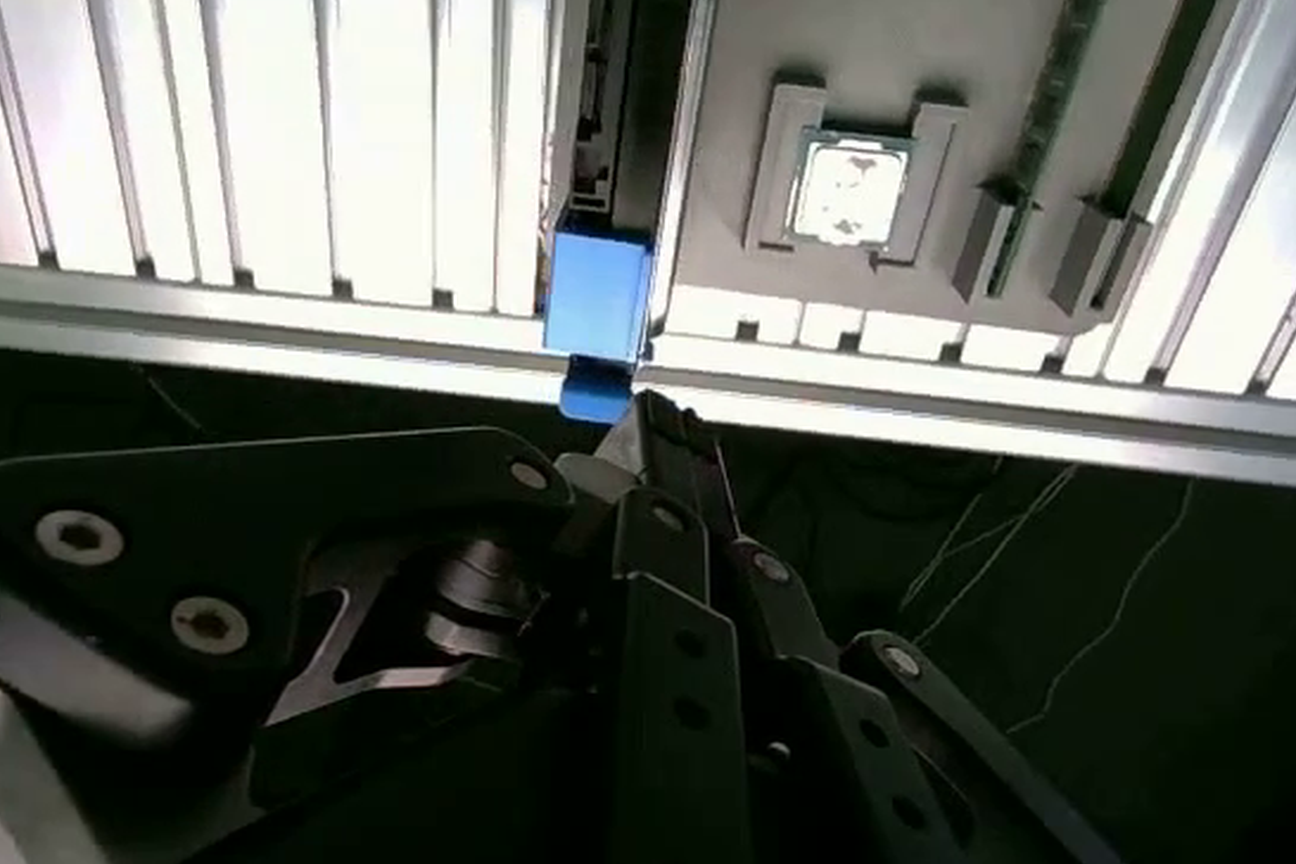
The real-world width of the blue bracket located at <601, 274> is close to 2.1 cm.
A ruler laid along the blue bracket located at <601, 274> would read about 3.8 cm.
From the viewpoint of this photo, the blue bracket located at <601, 274> is 19.3 cm away.
